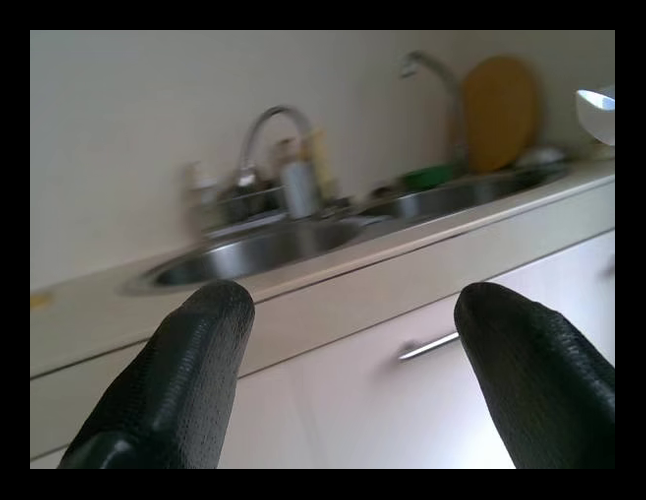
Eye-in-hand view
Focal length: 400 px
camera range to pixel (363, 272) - 0.454 metres
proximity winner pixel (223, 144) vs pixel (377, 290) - pixel (377, 290)
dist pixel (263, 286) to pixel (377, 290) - 0.131 metres
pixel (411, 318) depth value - 0.489 metres
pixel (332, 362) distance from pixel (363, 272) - 0.110 metres
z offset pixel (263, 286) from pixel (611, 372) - 0.377 metres
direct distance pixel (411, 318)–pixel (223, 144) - 0.646 metres
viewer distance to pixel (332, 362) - 0.460 metres
